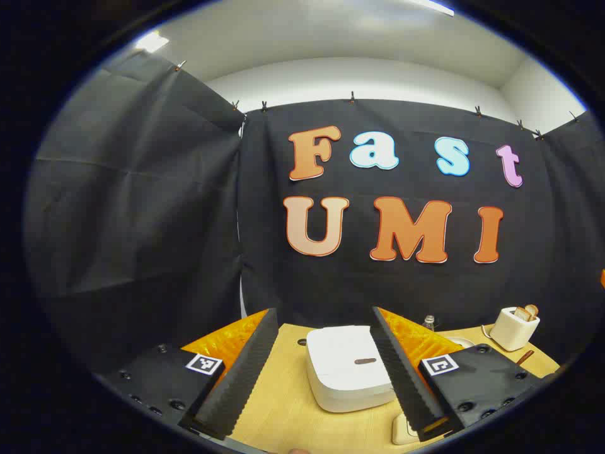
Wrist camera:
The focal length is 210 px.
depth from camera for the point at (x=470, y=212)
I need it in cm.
64.7 cm or so.
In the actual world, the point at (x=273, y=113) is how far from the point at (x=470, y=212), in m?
approx 1.095 m
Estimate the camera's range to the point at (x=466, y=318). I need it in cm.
63.1 cm, roughly.
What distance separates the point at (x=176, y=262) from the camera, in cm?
Close to 68.1 cm.
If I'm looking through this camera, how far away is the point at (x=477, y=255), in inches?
24.5 in.
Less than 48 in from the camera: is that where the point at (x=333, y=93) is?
yes
